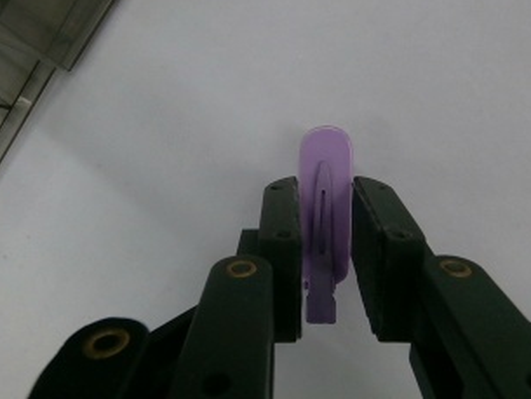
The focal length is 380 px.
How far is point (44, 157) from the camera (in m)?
0.132
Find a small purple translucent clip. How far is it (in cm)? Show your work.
Position in the image: (324, 161)
Opposite edges: (325, 128), (325, 323)
Span in pixels = 323 - 128 = 195 px
Physical span ≈ 4.7 cm
Depth = focal length · physical span / span in pixels = 380 · 4.7 / 195 = 9.2 cm
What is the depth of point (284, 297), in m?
0.076
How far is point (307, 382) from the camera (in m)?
0.128
